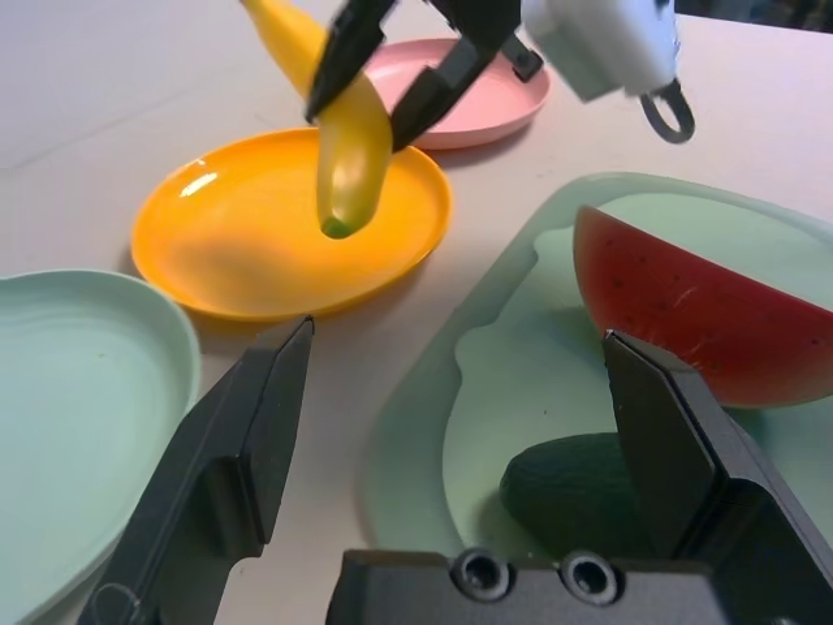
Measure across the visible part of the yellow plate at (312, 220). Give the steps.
True size ≈ 20.6 cm
Opposite edges: (131, 249), (450, 199)
Size in the image = √((450 − 131)² + (249 − 199)²) = 323 px
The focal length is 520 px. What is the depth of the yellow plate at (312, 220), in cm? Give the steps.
Distance from the camera = focal length × true size / size in the image = 520 × 20.6 / 323 = 33.2 cm
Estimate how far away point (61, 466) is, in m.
0.251
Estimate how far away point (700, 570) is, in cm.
6.1
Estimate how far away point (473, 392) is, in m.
0.264
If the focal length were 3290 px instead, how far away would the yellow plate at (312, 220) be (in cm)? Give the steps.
Distance from the camera = focal length × true size / size in the image = 3290 × 20.6 / 323 = 209.8 cm
